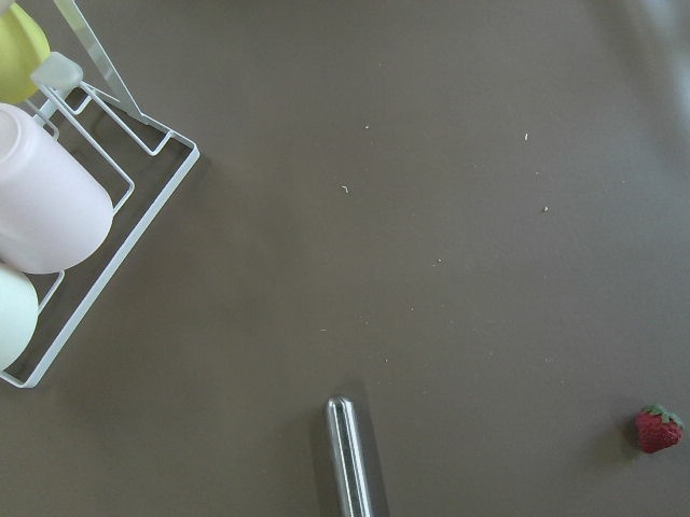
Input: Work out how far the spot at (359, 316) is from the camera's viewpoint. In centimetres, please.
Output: 40.4
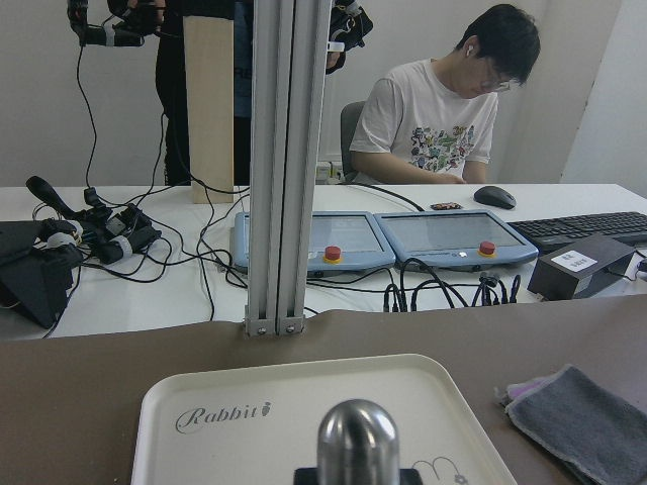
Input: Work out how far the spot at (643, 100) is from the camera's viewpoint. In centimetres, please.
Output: 208.2
